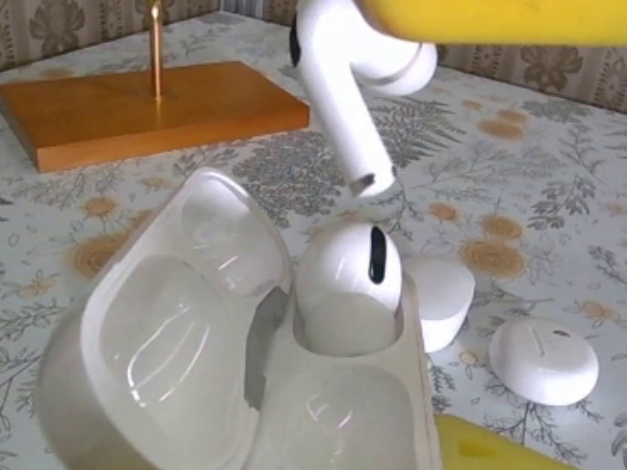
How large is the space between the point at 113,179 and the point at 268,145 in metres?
0.123

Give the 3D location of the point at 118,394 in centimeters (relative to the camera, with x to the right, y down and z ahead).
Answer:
(-1.6, 1.3, 5.5)

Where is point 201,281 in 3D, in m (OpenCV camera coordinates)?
(-0.013, 0.005, 0.078)

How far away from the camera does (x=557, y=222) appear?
448 millimetres

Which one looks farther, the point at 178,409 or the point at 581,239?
the point at 581,239

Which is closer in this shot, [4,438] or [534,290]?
[4,438]

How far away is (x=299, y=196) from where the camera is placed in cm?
44.2

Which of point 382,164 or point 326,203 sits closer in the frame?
point 382,164

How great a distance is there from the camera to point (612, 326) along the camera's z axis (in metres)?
0.356

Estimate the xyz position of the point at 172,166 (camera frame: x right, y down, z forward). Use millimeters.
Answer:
(-98, -48, 463)

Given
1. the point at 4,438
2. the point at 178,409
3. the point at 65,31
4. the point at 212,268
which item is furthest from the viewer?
the point at 65,31

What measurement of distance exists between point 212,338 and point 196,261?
0.012m

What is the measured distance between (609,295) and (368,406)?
351 millimetres

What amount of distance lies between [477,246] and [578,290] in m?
0.065

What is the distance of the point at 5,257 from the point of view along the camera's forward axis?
0.355m

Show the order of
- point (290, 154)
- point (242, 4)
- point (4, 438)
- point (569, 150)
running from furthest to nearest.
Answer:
point (242, 4)
point (569, 150)
point (290, 154)
point (4, 438)

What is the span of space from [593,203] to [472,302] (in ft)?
0.576

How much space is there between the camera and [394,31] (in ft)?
0.257

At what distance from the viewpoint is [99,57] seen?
0.637m

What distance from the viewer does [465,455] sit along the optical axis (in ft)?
0.246

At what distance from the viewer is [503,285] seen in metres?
0.380

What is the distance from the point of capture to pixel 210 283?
79 mm

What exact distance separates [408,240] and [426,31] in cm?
33.8
